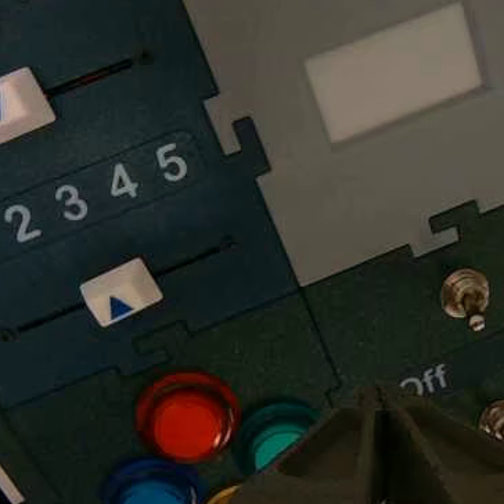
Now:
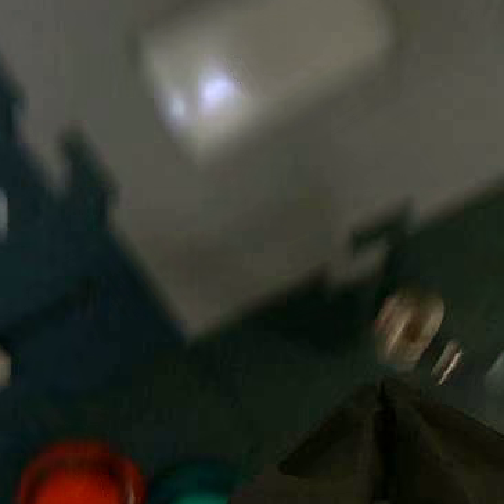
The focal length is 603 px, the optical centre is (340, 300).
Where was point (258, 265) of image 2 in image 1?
[360, 237]
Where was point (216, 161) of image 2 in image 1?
[344, 155]
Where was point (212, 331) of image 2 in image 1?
[317, 287]
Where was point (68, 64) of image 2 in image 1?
[254, 72]
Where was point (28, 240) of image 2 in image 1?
[195, 199]
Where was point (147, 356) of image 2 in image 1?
[264, 303]
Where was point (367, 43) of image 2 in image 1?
[462, 83]
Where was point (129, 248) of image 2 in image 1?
[268, 214]
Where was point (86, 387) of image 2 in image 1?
[212, 324]
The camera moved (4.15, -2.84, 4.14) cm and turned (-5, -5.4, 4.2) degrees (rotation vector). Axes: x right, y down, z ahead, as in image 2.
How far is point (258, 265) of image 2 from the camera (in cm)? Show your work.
Same point in image 1: (360, 237)
Lens distortion: small
With the camera's turn undone = (360, 237) rotated by (5, 5.4, -4.2) degrees = (411, 179)
Shift in x = 411 - 258 = 153 px
Pixels from centre = 411 - 340 = 71 px
Depth = (focal length * move right - pixels from centre * move ahead) / shift = (603 * 4.15 - 71 * 4.14) / 153 = (2502.45 - 293.94) / 153 = 2208.51 / 153 = 14.4 cm
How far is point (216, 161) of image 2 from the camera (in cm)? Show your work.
Same point in image 1: (344, 155)
Lens distortion: small
With the camera's turn undone = (344, 155) rotated by (5, 5.4, -4.2) degrees = (389, 95)
Shift in x = 389 - 216 = 173 px
Pixels from centre = 389 - 340 = 49 px
Depth = (focal length * move right - pixels from centre * move ahead) / shift = (603 * 4.15 - 49 * 4.14) / 173 = (2502.45 - 202.86) / 173 = 2299.59 / 173 = 13.3 cm
